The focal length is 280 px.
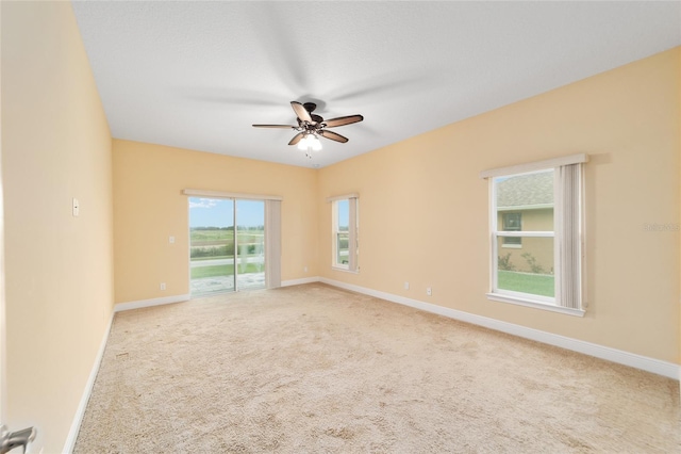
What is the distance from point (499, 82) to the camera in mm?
2828

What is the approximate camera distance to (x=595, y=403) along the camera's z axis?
202 cm

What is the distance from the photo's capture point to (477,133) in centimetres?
363

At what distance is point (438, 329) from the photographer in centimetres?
346

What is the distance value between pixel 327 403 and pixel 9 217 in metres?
2.01

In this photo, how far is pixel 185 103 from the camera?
127 inches

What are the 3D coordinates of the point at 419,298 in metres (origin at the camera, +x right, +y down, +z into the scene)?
(1.24, 1.13, 4.36)

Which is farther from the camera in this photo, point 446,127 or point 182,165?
point 182,165

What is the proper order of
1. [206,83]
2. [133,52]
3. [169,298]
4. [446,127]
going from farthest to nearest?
[169,298] → [446,127] → [206,83] → [133,52]

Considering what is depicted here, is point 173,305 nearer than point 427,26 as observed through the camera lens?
No

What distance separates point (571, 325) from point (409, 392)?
1.97 metres

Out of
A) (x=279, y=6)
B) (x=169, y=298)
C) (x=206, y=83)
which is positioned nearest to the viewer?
(x=279, y=6)

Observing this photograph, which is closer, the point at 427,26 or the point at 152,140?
the point at 427,26

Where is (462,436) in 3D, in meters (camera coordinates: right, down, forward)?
(0.75, 1.30, 1.72)

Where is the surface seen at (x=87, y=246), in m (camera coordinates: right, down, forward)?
(-2.12, 0.17, 2.34)

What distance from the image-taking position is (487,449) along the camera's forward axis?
162 centimetres

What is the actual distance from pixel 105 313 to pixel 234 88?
9.81 feet

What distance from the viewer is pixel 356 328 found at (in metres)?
3.54

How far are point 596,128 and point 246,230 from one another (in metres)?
5.48

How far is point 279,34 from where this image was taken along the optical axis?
6.89 ft

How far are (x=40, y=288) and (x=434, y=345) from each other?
10.2 ft

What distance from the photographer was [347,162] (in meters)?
5.80

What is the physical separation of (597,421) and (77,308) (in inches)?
142
